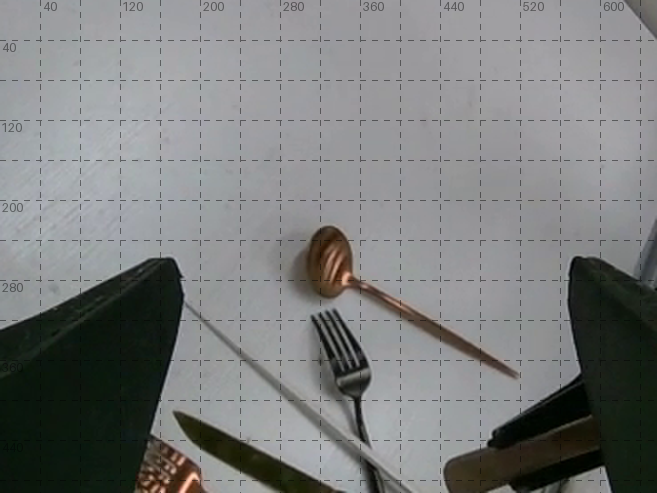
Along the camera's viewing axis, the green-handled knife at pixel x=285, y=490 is 450 mm out.
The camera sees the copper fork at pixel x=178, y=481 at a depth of 424 mm.
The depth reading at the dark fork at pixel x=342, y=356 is 478 mm.
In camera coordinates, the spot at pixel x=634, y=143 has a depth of 698 mm.
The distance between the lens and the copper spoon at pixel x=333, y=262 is 482 mm.
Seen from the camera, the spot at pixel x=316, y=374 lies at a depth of 480 mm.
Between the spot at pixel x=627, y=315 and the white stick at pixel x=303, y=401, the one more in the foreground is the spot at pixel x=627, y=315.
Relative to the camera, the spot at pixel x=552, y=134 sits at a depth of 645 mm.
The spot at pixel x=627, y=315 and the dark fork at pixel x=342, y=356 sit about 378 mm from each other.
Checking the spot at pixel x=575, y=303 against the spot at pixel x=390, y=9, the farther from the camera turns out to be the spot at pixel x=390, y=9.
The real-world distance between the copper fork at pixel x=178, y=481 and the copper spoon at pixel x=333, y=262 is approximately 165 mm.
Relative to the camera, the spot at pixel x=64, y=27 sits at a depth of 458 mm.
